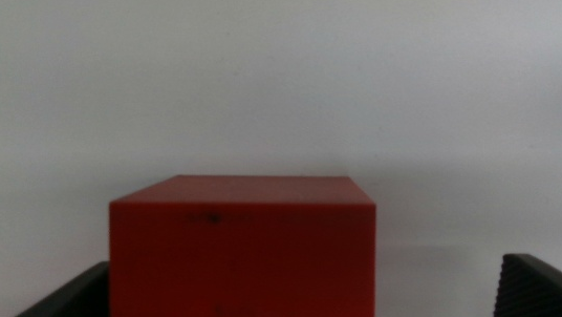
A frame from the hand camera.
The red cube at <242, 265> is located 33 millimeters from the end effector's fingertips.
